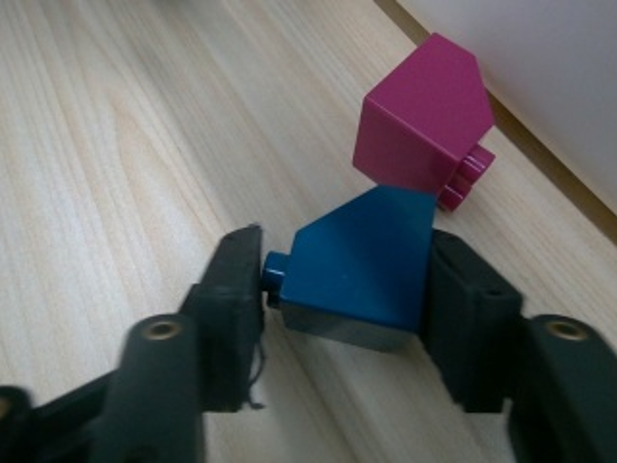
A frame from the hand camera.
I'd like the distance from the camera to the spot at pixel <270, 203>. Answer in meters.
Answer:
0.129 m
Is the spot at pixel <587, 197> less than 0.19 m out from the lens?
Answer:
Yes
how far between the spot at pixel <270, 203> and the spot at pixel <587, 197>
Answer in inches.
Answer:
3.8 in
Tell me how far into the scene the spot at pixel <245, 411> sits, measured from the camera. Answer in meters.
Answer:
0.106 m
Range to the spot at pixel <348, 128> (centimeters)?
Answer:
14.1 cm
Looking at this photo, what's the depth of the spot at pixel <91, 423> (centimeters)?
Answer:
6.0 cm
